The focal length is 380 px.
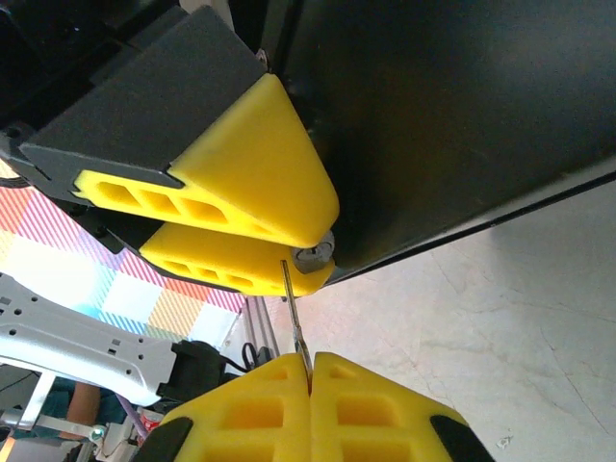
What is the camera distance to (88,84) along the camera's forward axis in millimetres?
104

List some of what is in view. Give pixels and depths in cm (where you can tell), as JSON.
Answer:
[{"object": "padlock", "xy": [314, 256], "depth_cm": 11.5}, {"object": "thin silver key", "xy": [295, 322]}]

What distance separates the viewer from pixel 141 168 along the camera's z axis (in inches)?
3.20

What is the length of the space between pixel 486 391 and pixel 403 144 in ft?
0.699

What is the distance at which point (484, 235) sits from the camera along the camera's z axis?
0.948 feet

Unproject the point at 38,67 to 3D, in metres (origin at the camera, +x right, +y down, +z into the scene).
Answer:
(-0.070, -0.044, 0.099)

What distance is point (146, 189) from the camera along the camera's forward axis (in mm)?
88

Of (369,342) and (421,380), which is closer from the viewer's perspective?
(421,380)

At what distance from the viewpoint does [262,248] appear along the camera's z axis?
12.2cm

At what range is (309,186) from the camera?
9.6 cm

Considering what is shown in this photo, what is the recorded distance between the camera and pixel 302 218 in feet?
0.312

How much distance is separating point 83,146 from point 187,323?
747mm

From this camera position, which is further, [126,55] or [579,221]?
[579,221]

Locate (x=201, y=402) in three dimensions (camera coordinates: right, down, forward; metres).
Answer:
(-0.019, 0.031, 0.068)

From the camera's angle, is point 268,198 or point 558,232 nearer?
point 268,198

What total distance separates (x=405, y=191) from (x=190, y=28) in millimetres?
66

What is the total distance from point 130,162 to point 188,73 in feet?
0.084

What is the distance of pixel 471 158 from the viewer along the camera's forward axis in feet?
0.224
